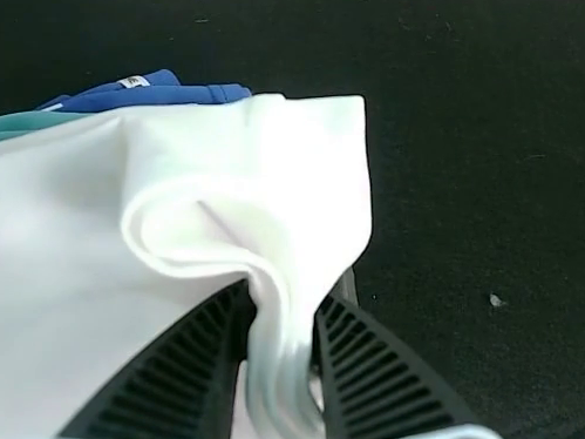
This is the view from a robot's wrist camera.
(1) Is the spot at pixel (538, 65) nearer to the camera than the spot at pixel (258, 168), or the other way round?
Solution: spot at pixel (258, 168)
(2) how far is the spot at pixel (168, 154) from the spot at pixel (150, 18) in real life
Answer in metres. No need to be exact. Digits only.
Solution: 0.20
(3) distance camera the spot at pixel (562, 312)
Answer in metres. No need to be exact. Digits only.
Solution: 0.30
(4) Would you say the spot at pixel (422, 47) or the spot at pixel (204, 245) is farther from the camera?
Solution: spot at pixel (422, 47)
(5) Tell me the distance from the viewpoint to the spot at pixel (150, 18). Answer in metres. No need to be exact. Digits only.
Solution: 0.29
